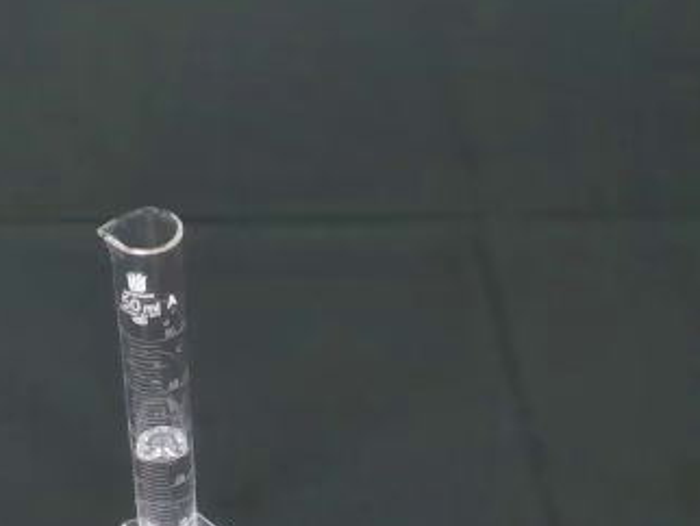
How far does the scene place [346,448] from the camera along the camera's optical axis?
660 millimetres

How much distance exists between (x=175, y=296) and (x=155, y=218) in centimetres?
3.0

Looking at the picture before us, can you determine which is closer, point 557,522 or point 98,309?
point 557,522

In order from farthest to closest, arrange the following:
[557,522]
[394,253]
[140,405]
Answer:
1. [394,253]
2. [557,522]
3. [140,405]

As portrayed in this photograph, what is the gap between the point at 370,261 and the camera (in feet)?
2.537

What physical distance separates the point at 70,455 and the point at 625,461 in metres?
0.274

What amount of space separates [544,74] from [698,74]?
106mm

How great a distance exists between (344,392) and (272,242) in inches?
5.10

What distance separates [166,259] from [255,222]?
324 mm

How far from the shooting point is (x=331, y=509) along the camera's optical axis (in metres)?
0.631

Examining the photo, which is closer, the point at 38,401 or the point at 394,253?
the point at 38,401

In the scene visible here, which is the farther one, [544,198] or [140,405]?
[544,198]

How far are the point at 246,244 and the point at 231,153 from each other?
3.69 inches

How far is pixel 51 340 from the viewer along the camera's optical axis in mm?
712

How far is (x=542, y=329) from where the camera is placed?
0.736m

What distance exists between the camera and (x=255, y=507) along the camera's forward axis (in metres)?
0.630

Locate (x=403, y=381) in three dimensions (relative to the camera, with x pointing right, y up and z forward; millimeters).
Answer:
(28, -63, 700)

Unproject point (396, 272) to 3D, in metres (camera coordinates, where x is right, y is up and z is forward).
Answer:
(0.027, -0.006, 0.767)

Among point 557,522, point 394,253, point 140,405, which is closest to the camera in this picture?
point 140,405

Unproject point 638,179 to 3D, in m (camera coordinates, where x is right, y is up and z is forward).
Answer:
(0.181, 0.053, 0.849)

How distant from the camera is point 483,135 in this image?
878 mm

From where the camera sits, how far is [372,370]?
0.704m

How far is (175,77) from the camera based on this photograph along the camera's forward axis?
36.16 inches
